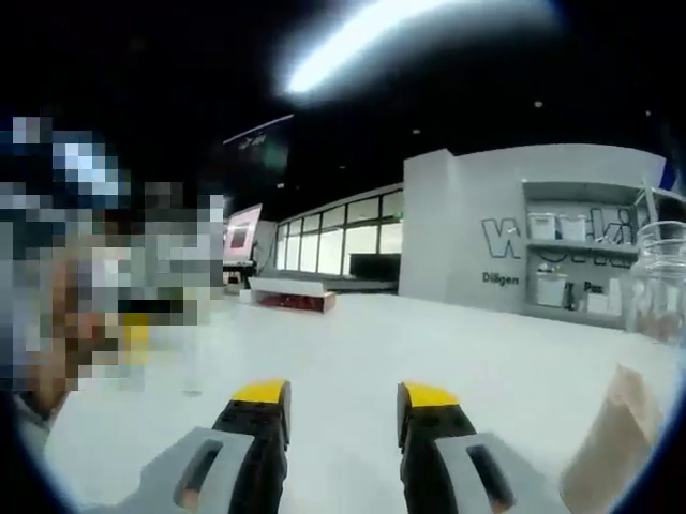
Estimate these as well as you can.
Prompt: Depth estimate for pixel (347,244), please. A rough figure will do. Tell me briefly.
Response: Maybe 15 ft.

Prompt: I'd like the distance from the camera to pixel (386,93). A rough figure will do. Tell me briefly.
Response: I'd say 6 ft.

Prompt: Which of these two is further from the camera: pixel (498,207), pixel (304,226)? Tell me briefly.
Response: Pixel (304,226) is the more distant one.

